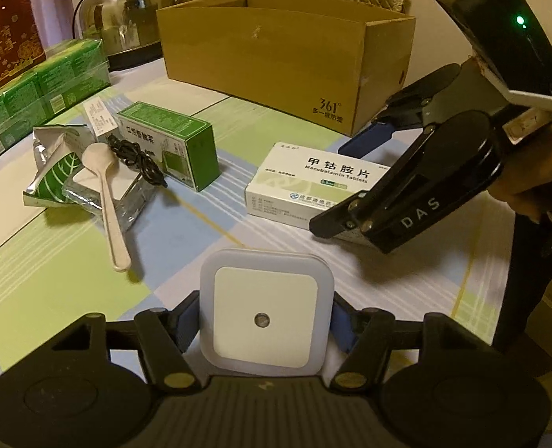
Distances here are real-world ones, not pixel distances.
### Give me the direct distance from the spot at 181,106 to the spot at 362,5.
12.9in

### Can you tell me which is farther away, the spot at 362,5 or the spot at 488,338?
the spot at 362,5

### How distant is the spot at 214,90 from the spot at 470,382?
17.4in

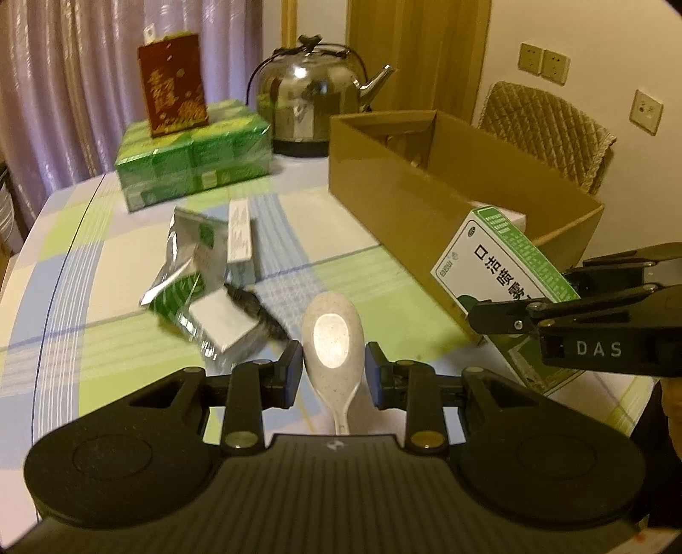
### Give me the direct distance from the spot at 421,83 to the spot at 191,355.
34.9in

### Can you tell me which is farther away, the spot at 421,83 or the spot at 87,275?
the spot at 421,83

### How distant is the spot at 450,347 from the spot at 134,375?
12.5in

